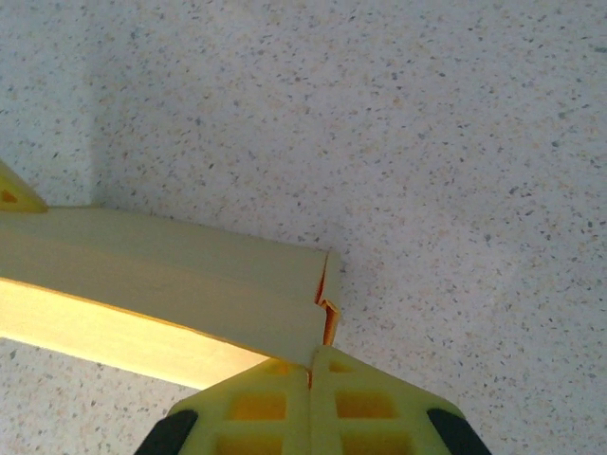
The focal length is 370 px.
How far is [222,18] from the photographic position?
233mm

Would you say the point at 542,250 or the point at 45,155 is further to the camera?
the point at 45,155

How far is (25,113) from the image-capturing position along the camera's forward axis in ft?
0.791

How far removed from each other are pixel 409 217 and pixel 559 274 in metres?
0.093

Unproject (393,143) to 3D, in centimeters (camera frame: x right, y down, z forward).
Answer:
(5.3, -5.3, 22.4)

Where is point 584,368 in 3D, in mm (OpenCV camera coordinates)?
(163, 80, 214)

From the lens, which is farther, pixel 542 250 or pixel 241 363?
pixel 542 250

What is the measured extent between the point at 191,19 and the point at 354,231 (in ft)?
0.557

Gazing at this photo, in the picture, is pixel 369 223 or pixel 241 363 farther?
pixel 369 223

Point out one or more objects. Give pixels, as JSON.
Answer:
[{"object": "box", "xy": [172, 285]}]

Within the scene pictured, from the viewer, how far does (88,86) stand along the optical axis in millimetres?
238

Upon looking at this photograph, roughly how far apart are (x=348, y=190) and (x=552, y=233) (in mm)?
122

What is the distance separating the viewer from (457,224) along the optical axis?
220mm

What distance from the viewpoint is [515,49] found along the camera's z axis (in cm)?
22.0

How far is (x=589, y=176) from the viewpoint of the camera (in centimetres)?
21.5

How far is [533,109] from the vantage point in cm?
21.8

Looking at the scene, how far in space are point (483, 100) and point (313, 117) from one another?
102 mm

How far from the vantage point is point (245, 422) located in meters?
0.060
